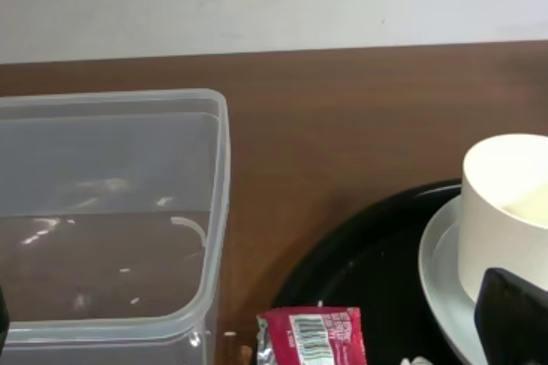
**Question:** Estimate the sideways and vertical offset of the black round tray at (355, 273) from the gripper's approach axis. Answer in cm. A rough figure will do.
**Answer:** right 7, down 15

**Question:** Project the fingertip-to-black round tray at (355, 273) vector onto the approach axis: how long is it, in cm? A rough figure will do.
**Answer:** 17

